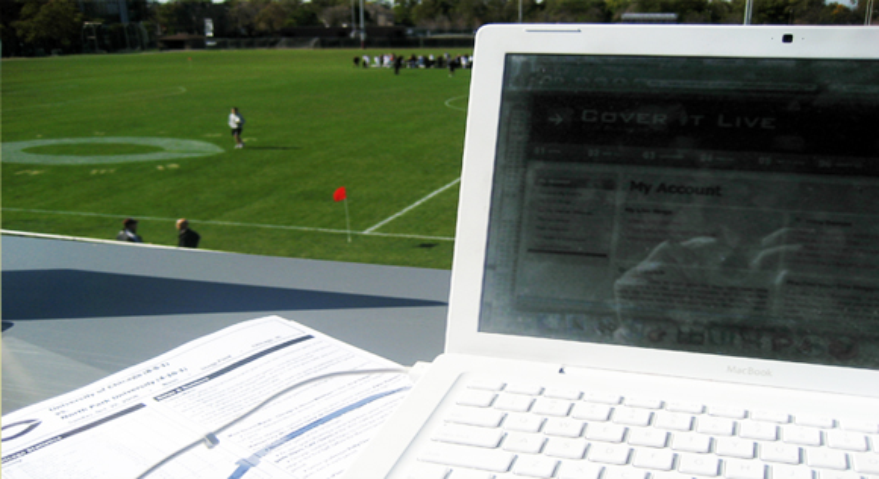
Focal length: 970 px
Tell me how long the keyboard key located at (467,457) is, end to end. Tell me briefly.
1.5 inches, roughly.
How far off is the keyboard key located at (467,457) from whoever took this picture? Tell me briefly.
Close to 16.0 inches.
